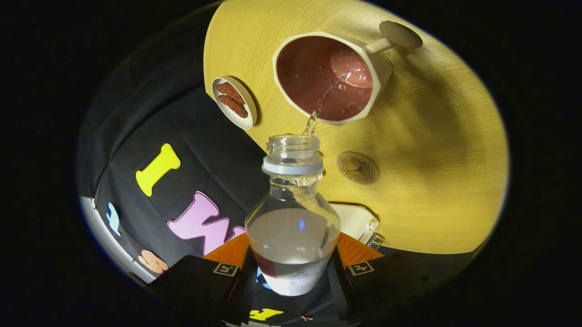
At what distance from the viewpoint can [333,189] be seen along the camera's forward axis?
0.507 m

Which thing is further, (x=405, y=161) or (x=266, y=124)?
(x=266, y=124)

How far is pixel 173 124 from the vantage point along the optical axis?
56.2 centimetres

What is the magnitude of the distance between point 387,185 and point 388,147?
4.84 inches

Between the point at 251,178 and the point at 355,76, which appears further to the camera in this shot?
the point at 251,178

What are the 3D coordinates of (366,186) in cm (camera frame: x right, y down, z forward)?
(18.6, 5.2, 35.7)

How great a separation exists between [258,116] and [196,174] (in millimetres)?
427

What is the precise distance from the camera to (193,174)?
0.561 m

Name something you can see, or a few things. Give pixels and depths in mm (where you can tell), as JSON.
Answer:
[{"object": "pale wooden table", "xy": [432, 150]}, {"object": "cup", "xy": [329, 77], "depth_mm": 145}, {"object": "bottle", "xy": [292, 218], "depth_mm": 80}, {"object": "small dish", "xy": [234, 102], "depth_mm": 369}, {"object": "coaster", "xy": [358, 167], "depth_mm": 307}]

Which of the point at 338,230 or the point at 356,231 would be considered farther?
the point at 356,231

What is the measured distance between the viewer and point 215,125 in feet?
2.078

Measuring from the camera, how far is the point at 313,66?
12.4cm

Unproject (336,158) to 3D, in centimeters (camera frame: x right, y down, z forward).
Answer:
(9.9, -3.1, 34.3)

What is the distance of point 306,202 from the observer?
3.33 inches

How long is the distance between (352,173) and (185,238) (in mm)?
769

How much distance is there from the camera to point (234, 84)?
0.932ft

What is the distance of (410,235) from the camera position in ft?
1.221

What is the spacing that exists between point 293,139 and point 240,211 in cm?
61.3
